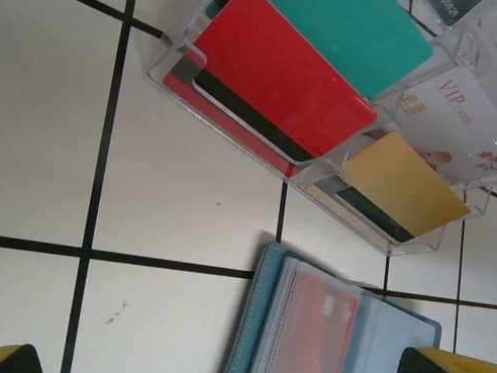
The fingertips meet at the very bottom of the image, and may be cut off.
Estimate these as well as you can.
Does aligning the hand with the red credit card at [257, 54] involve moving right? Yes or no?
Yes.
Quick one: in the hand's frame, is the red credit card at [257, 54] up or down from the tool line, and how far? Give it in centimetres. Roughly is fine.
Up 6 centimetres.
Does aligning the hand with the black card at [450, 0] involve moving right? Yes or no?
Yes.
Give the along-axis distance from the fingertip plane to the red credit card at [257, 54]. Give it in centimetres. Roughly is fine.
10 centimetres.
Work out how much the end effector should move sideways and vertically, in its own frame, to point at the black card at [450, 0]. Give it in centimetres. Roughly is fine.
Right 10 centimetres and up 8 centimetres.
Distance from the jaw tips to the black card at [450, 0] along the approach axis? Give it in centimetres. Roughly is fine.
13 centimetres.
